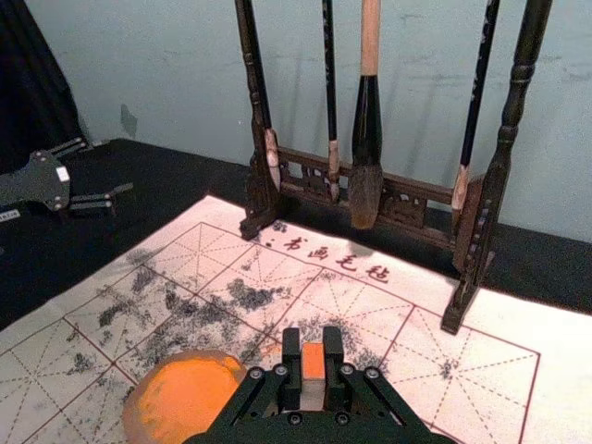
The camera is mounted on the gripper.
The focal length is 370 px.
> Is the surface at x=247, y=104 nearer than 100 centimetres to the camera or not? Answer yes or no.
Yes
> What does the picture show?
A black gripper holds a small orange-topped object over an ink-stained calligraphy mat, with brushes hanging from a dark wooden rack behind.
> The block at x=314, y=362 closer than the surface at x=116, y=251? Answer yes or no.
Yes
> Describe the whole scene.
A white calligraphy mat with a red grid and dark ink stains lies on a black-covered table, with a dark wooden rack of hanging brushes standing at its far edge. In the foreground, a black gripper holds a small orange-topped object beside a rounded orange item. Part of another black mechanical device is visible on the left, and a pale blue-grey wall is behind.
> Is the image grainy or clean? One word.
Grainy
